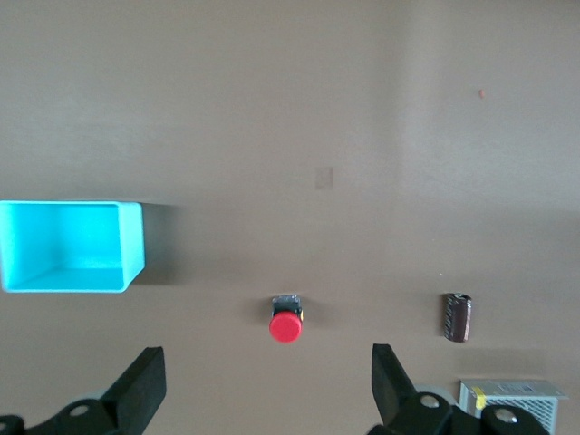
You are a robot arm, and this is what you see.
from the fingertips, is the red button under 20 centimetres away Nope
